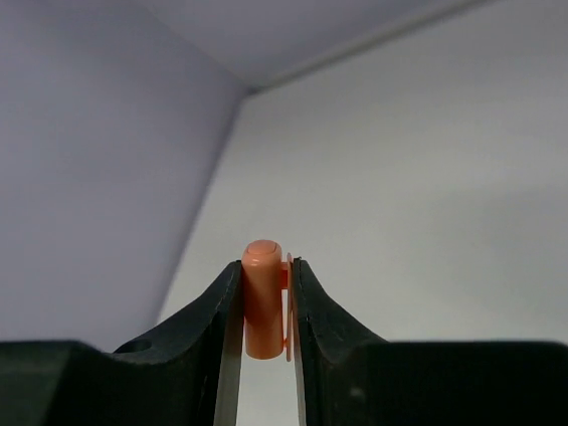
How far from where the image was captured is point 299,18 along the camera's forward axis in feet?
1.978

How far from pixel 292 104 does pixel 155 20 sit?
32.0cm

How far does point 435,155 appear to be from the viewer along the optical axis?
1.276 ft

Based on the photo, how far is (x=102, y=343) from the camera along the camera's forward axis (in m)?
0.698

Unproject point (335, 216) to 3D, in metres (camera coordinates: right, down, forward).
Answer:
(0.060, 0.004, 0.465)

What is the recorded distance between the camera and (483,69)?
386mm

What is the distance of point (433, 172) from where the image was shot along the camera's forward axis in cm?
38.3

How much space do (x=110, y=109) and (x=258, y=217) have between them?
0.344m

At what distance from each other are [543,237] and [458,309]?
0.081 metres

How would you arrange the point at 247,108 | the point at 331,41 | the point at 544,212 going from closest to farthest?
1. the point at 544,212
2. the point at 331,41
3. the point at 247,108

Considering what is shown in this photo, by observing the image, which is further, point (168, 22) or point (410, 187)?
point (168, 22)

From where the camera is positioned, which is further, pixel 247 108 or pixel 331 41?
pixel 247 108

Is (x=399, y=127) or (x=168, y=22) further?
(x=168, y=22)

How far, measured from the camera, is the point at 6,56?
0.603 m

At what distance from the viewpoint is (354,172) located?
1.544ft

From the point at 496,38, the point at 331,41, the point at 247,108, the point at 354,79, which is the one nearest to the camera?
the point at 496,38

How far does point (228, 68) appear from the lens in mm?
812

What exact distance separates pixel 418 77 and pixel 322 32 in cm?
22.6

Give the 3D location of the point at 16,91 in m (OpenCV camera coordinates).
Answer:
(-0.415, -0.188, 0.612)

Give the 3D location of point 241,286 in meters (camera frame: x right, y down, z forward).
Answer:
(-0.013, 0.023, 0.123)

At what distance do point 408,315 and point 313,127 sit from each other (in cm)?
32.6

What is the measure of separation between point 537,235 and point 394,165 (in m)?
0.167

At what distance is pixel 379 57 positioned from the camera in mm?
524
